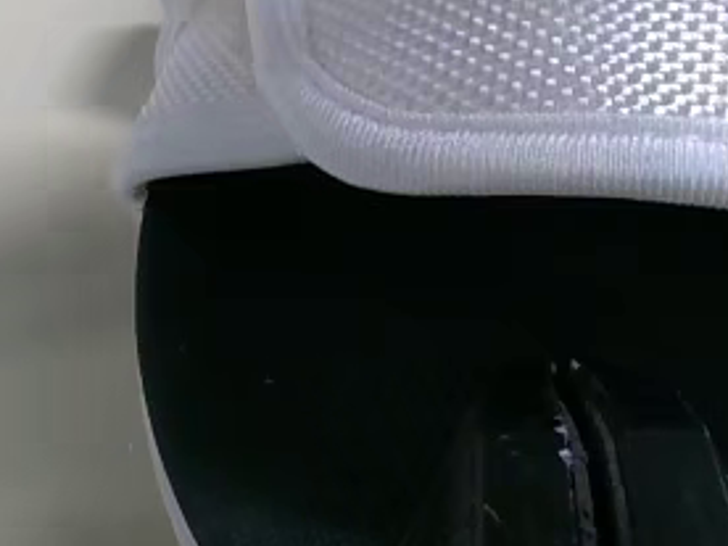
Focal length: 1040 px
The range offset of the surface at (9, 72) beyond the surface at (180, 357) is 55 mm.
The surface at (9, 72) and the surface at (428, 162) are 108 mm apart.
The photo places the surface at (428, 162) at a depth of 81 mm.
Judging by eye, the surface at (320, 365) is 107 mm from the camera.
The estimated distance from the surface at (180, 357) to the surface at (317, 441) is 19 mm.
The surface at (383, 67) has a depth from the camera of 86 mm.
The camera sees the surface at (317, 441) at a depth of 104 mm.
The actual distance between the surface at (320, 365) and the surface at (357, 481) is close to 13 mm.
